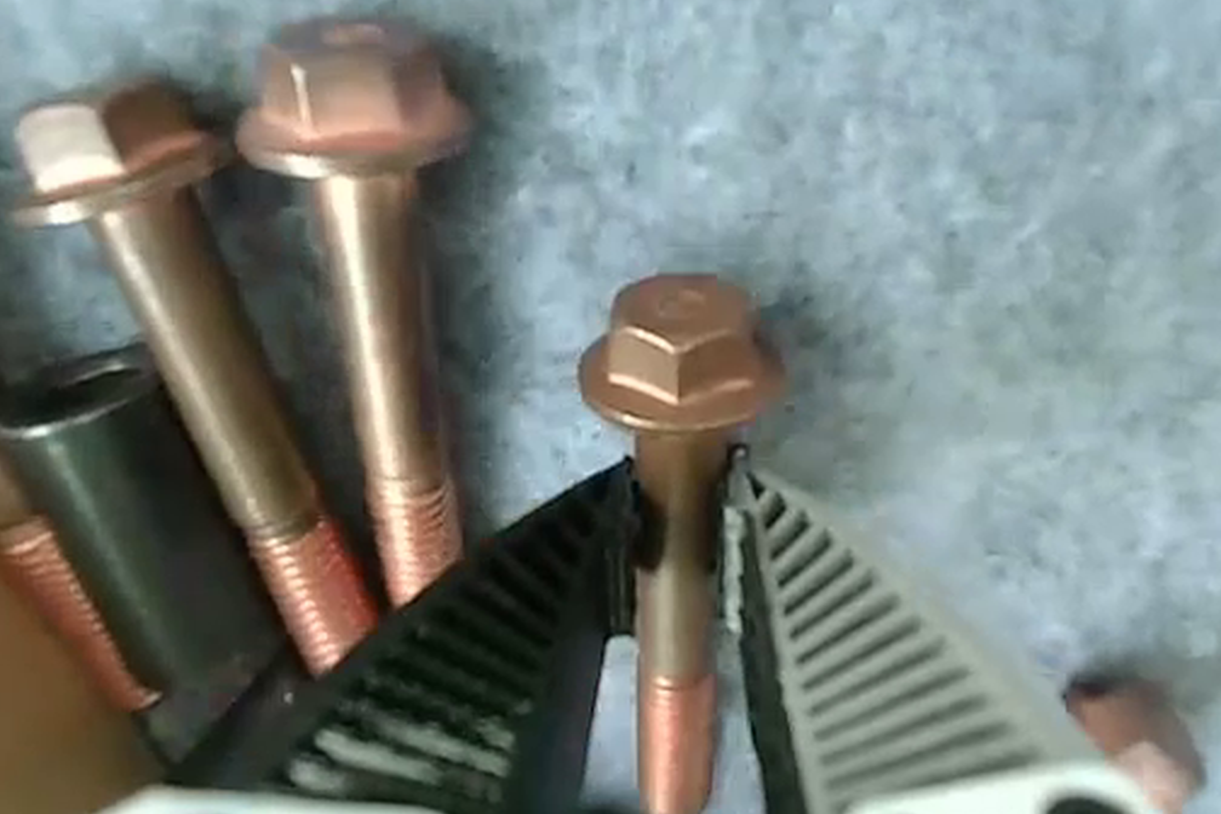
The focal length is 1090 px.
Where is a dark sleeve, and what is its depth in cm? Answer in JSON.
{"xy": [112, 497], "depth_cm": 11.7}
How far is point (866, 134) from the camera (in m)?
0.11
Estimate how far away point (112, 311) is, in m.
0.12
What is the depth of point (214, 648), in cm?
12.7
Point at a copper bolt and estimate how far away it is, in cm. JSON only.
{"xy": [681, 362], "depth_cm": 10.2}
